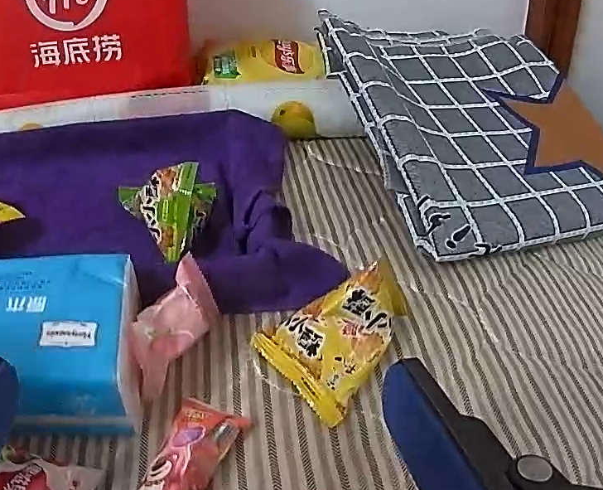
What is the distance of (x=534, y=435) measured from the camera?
0.252m

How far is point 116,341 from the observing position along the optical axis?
21.4 cm

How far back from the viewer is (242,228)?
326mm

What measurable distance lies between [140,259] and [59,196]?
11.7 centimetres

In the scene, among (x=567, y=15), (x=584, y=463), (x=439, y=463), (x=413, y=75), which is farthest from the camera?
(x=567, y=15)

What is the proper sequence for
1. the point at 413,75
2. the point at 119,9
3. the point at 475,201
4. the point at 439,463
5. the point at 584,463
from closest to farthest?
the point at 439,463 → the point at 584,463 → the point at 475,201 → the point at 119,9 → the point at 413,75

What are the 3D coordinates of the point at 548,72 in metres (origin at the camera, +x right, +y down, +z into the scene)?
(0.287, -0.185, 0.505)

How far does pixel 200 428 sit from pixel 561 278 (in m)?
0.283

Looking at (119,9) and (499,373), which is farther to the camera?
(119,9)

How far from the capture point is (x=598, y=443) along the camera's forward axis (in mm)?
245

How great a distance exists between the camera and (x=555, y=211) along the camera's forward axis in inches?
14.50

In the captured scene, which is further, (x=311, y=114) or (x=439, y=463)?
(x=311, y=114)

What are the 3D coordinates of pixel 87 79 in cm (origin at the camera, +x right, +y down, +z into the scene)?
(-20.9, -16.6, 45.7)

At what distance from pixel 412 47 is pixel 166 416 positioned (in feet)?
1.485

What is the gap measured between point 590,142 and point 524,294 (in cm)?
21.2

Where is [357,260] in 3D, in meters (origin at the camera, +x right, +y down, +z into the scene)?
(0.040, 0.011, 0.359)

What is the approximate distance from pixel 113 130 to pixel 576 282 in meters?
0.412

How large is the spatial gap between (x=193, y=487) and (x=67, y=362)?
0.259ft

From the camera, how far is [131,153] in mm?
438

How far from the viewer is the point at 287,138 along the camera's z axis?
18.92 inches

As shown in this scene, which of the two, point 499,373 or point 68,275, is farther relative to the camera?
point 499,373

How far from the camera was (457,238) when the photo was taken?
13.47 inches

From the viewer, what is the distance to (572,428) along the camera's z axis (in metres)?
0.253
